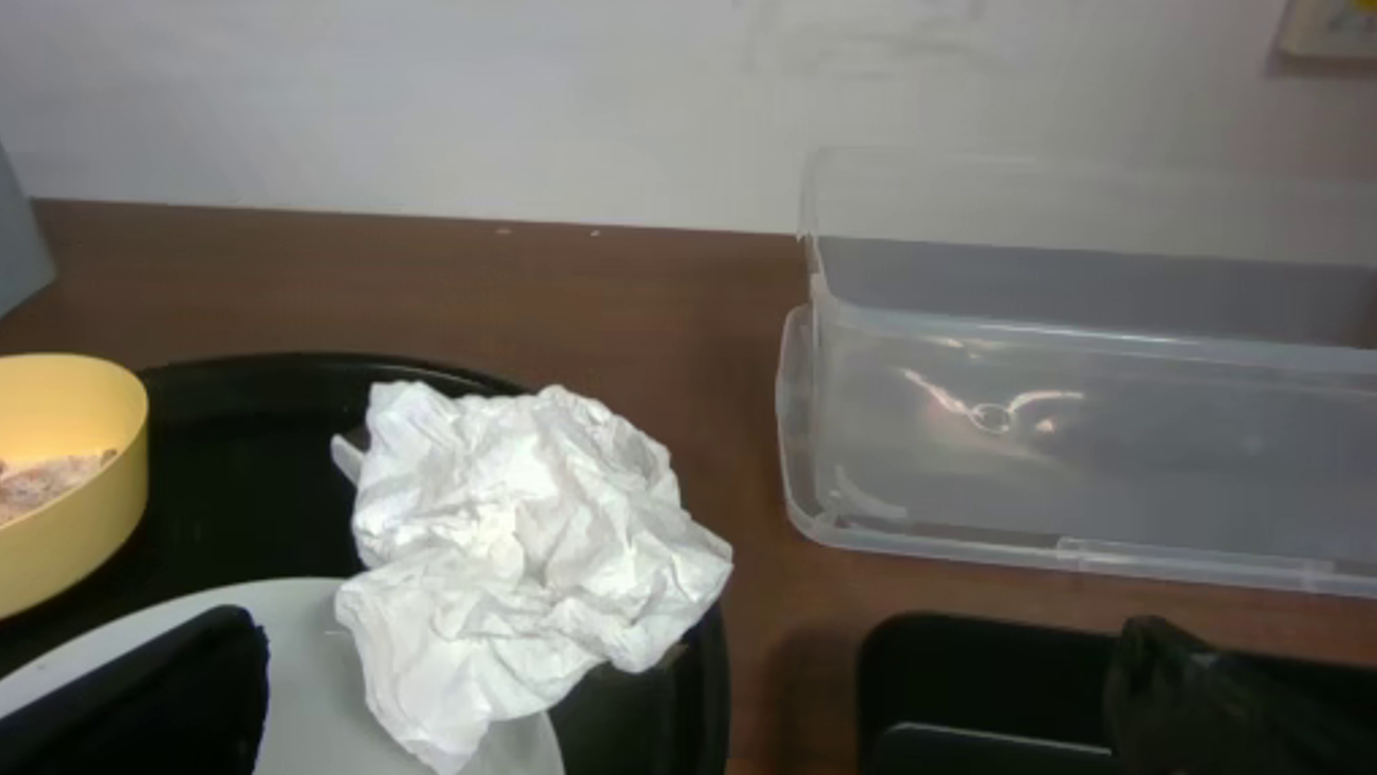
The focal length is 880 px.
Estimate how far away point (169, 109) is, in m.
0.61
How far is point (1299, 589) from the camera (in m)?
0.33
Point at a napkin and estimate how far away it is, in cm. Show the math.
Location: (513, 559)
Edges: (339, 622), (660, 446)
Apparent size = sqrt((660 - 339)**2 + (622 - 446)**2) = 366 px
Actual size ~ 11.7 cm
Distance from the camera = focal length * actual size / apparent size = 880 * 11.7 / 366 = 28.1 cm
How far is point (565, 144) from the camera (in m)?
0.60
